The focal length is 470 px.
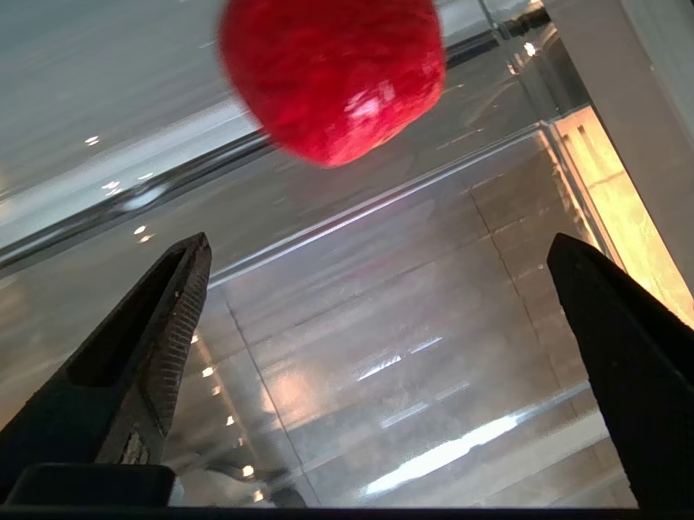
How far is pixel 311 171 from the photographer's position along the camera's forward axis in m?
0.289

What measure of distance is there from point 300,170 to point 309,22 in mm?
126

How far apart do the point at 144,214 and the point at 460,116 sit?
0.664ft

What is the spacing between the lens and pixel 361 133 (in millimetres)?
180

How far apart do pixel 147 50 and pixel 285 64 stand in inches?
4.12

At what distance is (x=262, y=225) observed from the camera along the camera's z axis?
0.286 m

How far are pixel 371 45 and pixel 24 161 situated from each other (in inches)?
7.48

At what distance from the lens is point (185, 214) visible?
28.4 centimetres

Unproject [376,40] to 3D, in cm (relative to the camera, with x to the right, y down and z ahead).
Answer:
(1.0, -7.8, 16.7)

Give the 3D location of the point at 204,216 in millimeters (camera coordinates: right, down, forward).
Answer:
(-87, -27, 284)

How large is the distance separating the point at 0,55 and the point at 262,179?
141 mm

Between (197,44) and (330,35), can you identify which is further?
(197,44)

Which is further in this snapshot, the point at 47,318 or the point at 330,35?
the point at 47,318

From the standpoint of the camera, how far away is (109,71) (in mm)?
233

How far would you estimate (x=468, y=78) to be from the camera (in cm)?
29.0

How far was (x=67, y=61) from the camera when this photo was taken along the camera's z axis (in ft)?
0.747

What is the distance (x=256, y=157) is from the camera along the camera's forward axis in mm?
289

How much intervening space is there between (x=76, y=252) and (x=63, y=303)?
0.104 feet

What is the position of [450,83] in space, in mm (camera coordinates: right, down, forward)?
(64, -109, 290)

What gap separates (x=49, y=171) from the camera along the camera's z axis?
0.242 metres
